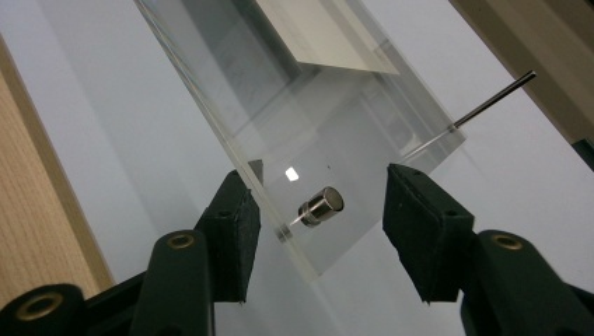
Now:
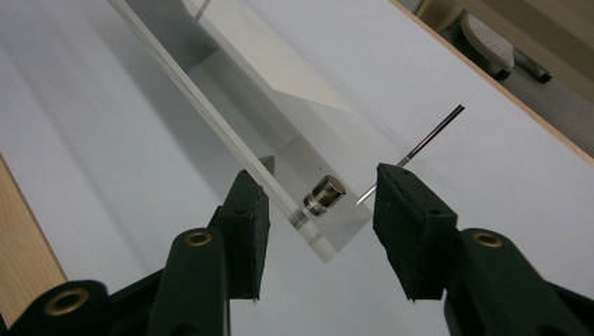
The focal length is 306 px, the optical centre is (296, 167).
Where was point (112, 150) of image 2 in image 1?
[135, 19]
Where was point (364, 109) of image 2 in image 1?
[413, 67]
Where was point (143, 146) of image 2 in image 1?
[175, 26]
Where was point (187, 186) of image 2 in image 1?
[227, 87]
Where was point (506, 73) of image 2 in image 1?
hidden
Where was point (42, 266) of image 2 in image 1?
[14, 140]
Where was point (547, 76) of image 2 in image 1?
hidden
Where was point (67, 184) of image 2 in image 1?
[68, 39]
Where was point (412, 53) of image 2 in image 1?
[451, 32]
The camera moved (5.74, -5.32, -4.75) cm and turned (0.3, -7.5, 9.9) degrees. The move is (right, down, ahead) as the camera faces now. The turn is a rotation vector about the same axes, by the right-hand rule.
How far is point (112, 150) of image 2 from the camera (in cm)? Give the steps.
Same point in image 1: (135, 19)
Lens distortion: small
Corrected for the turn = (135, 19) rotated by (-0.3, 7.5, -9.9) degrees = (162, 55)
Shift in y = 55 − 150 = -95 px
Pixels from centre = 55 − 167 = -112 px
Depth = (focal length × move down − pixels from centre × move ahead) ÷ shift = (306 × (-5.32) − (-112) × (-4.75)) ÷ (-95) = (-1627.92 − 532) ÷ (-95) = -2159.92 ÷ (-95) = 22.7 cm
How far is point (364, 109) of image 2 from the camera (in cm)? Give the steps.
Same point in image 1: (413, 67)
Lens distortion: small
Corrected for the turn = (413, 67) rotated by (-0.3, 7.5, -9.9) degrees = (441, 40)
Shift in x = 441 − 364 = 77 px
Pixels from centre = 441 − 296 = 145 px
Depth = (focal length × move right − pixels from centre × move ahead) ÷ shift = (306 × 5.74 − 145 × (-4.75)) ÷ 77 = (1756.44 − (-688.75)) ÷ 77 = 2445.19 ÷ 77 = 31.8 cm
